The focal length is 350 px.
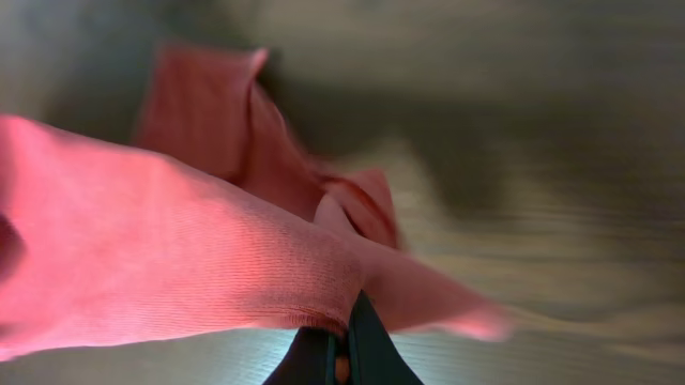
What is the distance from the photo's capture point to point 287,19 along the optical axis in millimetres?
311

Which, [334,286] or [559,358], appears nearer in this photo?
[334,286]

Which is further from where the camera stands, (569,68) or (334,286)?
(569,68)

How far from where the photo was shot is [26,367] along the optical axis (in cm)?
32.2

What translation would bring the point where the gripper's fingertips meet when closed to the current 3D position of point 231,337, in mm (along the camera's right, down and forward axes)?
(-86, 83, 184)

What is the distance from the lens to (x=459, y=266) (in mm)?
245

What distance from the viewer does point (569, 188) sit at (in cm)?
23.6

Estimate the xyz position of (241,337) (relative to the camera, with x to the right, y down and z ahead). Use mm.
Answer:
(-78, 117, 276)

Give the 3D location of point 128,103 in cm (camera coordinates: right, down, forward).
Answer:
(-20.8, -8.7, 34.1)

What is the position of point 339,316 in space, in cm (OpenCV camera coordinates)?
(0.0, 2.8, 7.7)

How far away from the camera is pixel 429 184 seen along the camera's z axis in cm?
25.9

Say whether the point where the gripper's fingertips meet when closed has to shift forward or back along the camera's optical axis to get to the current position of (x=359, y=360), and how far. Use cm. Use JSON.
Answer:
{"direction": "back", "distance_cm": 3.5}

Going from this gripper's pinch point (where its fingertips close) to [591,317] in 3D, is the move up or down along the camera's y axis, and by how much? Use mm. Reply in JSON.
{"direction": "down", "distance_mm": 47}

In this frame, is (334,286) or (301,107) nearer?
(334,286)

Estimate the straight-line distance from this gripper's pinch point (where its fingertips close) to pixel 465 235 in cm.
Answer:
17.7

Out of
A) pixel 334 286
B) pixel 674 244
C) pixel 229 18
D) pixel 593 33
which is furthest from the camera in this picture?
pixel 229 18

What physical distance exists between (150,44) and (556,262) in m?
0.405

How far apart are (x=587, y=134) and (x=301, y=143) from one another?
0.210 metres

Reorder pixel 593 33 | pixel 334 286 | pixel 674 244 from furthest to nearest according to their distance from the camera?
pixel 593 33
pixel 674 244
pixel 334 286

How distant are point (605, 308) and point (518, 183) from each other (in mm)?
95

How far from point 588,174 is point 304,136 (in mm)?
209

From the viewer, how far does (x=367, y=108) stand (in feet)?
0.920

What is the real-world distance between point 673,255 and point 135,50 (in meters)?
0.474

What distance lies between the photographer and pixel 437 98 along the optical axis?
0.268 metres

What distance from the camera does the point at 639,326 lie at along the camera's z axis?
21.5 cm

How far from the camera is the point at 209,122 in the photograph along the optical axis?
0.307m

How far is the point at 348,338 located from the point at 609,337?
0.757 ft
